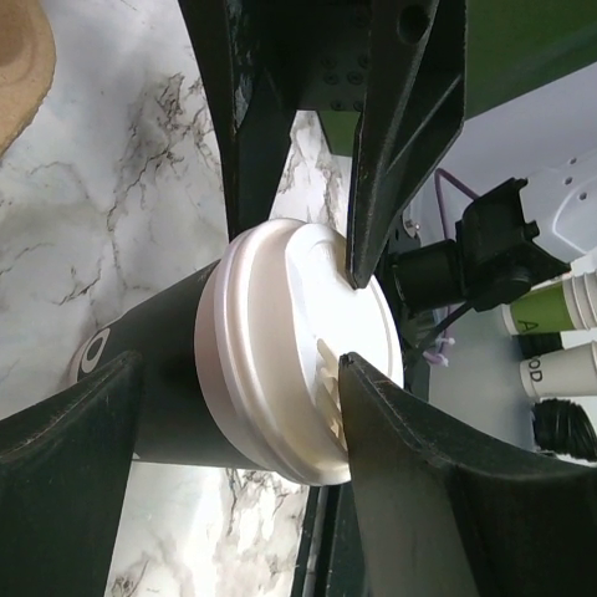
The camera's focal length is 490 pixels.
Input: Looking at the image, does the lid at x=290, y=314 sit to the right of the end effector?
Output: yes
